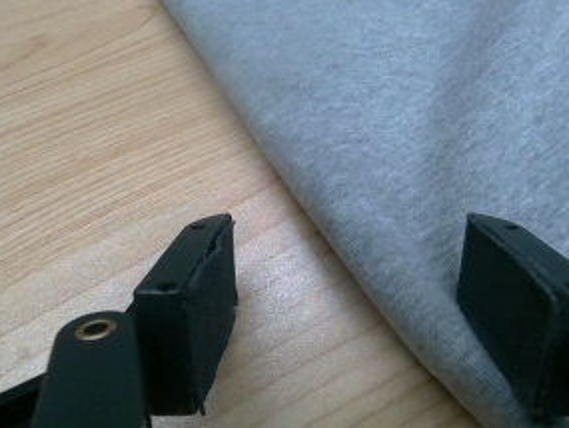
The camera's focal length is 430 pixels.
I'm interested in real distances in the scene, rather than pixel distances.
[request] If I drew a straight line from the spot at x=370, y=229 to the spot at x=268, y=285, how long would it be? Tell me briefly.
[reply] Just about 1.2 inches.
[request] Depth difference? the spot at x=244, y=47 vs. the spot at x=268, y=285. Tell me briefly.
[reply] It's 1.3 inches deeper.
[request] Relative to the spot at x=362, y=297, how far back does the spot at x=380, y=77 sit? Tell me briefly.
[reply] Around 1.1 inches, I think.
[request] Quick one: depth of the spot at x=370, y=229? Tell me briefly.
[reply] Roughly 3.7 inches from the viewpoint.
